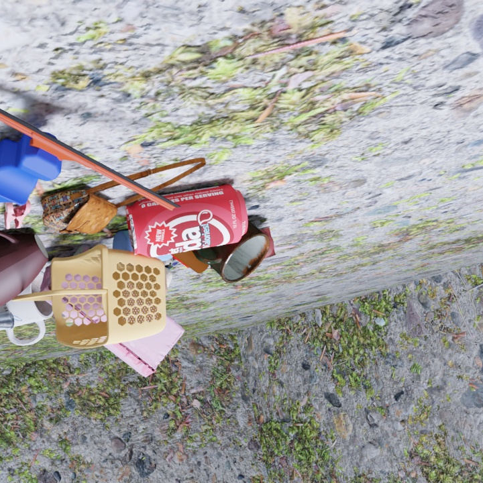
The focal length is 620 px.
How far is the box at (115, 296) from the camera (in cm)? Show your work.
Edge pixels: (49, 293), (165, 293)
True size across the view ≈ 21.0 cm
Apparent size = 165 − 49 = 116 px
Depth = focal length × true size ÷ apparent size = 620 × 21.0 ÷ 116 = 112.2 cm
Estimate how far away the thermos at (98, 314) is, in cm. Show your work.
Edge pixels: (63, 310), (161, 312)
True size across the view ≈ 21.0 cm
Apparent size = √((161 − 63)² + (312 − 310)²) = 98 px
Depth = focal length × true size ÷ apparent size = 620 × 21.0 ÷ 98 = 132.9 cm
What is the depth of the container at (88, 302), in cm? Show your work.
Edge pixels: (12, 300), (165, 273)
True size across the view ≈ 20.9 cm
Apparent size = √((165 − 12)² + (300 − 273)²) = 155 px
Depth = focal length × true size ÷ apparent size = 620 × 20.9 ÷ 155 = 83.6 cm
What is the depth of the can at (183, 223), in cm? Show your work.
Edge pixels: (129, 232), (246, 209)
True size across the view ≈ 14.9 cm
Apparent size = √((246 − 129)² + (232 − 209)²) = 119 px
Depth = focal length × true size ÷ apparent size = 620 × 14.9 ÷ 119 = 77.6 cm
